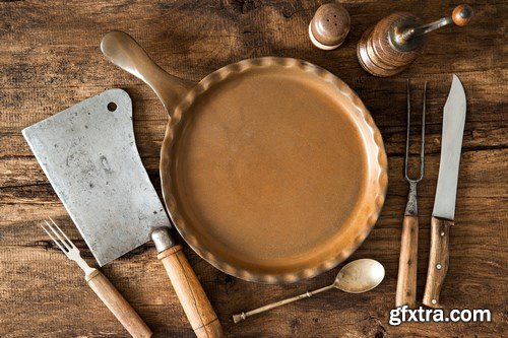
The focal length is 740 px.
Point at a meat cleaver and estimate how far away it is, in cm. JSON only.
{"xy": [114, 193], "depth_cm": 87.3}
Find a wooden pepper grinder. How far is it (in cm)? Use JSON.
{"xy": [400, 41], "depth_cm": 80.6}
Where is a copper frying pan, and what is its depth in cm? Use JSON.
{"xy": [265, 163], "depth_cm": 85.9}
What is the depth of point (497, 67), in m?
0.889
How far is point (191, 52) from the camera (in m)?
0.889
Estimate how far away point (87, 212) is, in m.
0.871
